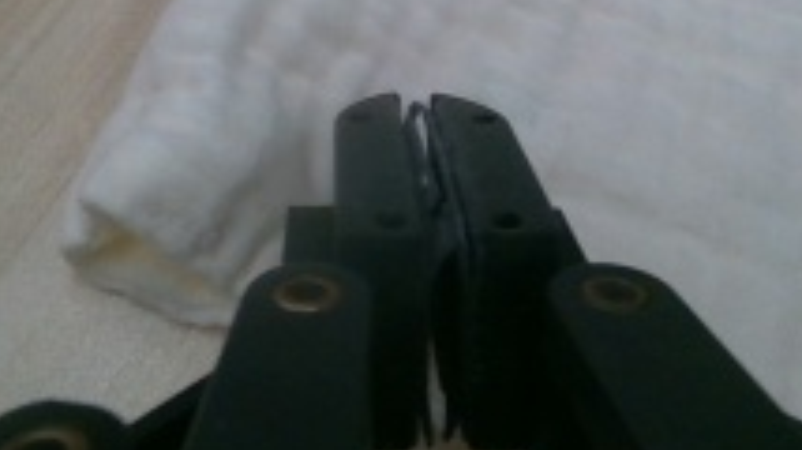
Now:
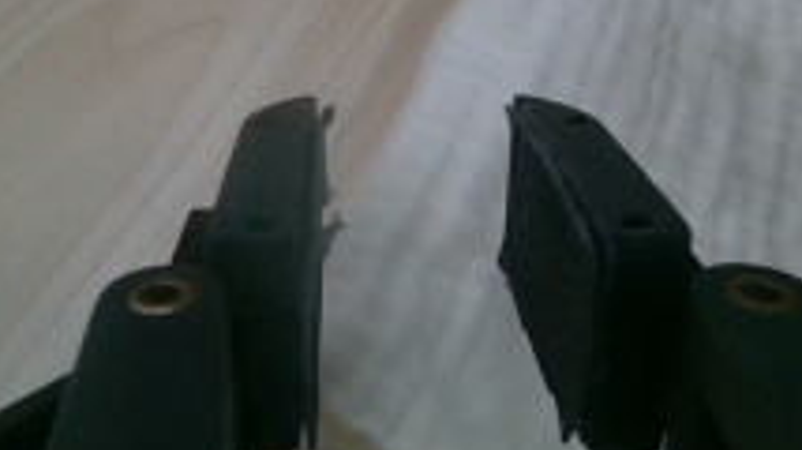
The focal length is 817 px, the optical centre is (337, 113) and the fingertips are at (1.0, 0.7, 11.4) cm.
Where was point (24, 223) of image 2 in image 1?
out of view
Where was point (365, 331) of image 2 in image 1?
[213, 154]
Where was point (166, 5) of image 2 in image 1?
out of view
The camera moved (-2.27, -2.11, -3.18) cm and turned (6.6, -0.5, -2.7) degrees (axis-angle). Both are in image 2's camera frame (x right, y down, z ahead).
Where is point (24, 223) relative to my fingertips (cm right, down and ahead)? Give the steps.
Match in image 1: out of view, so can't triangulate
Estimated depth: about 15.2 cm
Right of the camera = (x - centre x) * depth / focal length = (24 - 337) * 15.2 / 817 = -5.8 cm
Down from the camera = (y - centre y) * depth / focal length = (223 - 113) * 15.2 / 817 = 2.0 cm
Offset = (right, down, depth) - fingertips = (-5.8, 2.0, 15.2) - (1.0, 0.7, 11.4) = (-6.8, 1.3, 3.8) cm
Is that point where the fingertips would close? no
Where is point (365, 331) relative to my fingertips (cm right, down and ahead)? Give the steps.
Match in image 1: (213, 154)
Lens distortion: small
Corrected for the turn = (213, 154) rotated by (-6.6, 0.5, 2.7) degrees = (215, 243)
Parallax in x = 215 - 365 = -150 px
Pixels from centre = 215 - 337 = -122 px
Depth = (focal length * move right - pixels from centre * move ahead) / parallax = (817 * (-2.27) - (-122) * (-3.18)) / (-150) = (-1854.59 - 387.96) / (-150) = -2242.55 / (-150) = 15.0 cm
Right of the camera = (x - centre x) * depth / focal length = (365 - 337) * 15.0 / 817 = 0.5 cm
Down from the camera = (y - centre y) * depth / focal length = (331 - 113) * 15.0 / 817 = 4.0 cm
Offset = (right, down, depth) - fingertips = (0.5, 4.0, 15.0) - (1.0, 0.7, 11.4) = (-0.5, 3.3, 3.6) cm
Is that point where the fingertips would close? no
